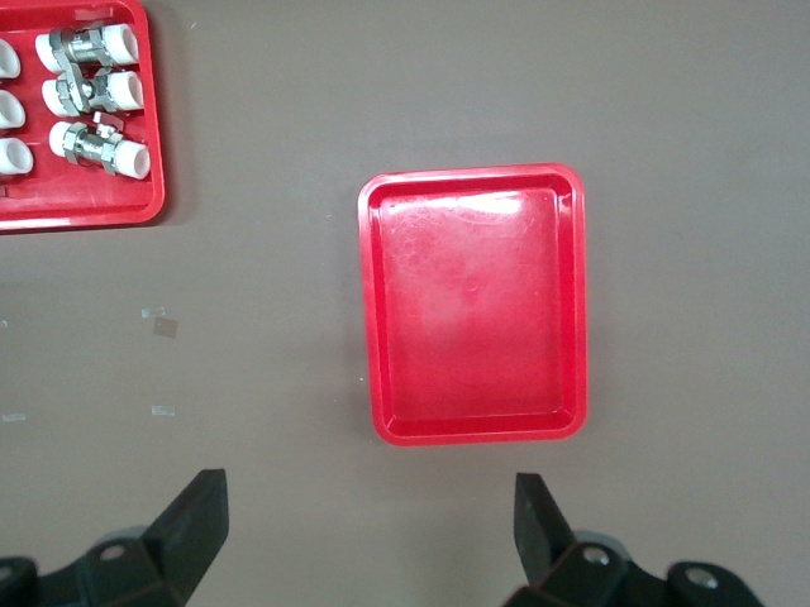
In the real world, how wide is the red tray near (x=473, y=252) (cm)?

26.2 centimeters

